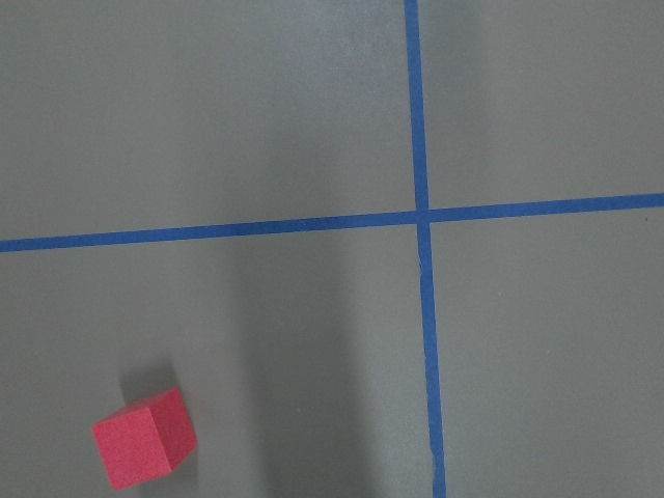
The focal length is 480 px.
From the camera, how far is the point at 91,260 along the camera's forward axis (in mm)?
401

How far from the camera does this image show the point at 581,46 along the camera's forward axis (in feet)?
1.149

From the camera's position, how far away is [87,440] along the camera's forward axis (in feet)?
1.330

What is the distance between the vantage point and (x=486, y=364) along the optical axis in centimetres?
36.5

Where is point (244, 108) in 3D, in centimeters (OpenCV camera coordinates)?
(-7.0, -11.1, 38.2)

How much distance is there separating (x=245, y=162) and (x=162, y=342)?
0.164 metres

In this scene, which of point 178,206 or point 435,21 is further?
point 178,206

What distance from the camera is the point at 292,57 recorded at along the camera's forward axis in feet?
1.235

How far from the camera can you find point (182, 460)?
362mm

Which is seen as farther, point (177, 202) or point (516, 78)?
point (177, 202)

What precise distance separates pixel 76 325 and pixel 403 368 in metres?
0.275

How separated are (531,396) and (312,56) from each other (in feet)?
1.021

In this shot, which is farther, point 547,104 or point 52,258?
point 52,258

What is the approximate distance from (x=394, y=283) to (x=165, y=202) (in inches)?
7.76

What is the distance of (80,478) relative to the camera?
407mm

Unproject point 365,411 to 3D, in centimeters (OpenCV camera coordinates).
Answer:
(2.6, 12.9, 37.7)

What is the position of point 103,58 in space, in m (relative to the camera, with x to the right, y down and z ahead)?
(-0.190, -0.156, 0.396)

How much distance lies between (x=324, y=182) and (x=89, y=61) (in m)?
0.222

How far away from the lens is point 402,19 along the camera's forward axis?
0.365 metres

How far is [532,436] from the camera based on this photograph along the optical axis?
1.191 feet

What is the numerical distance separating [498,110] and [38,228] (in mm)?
387
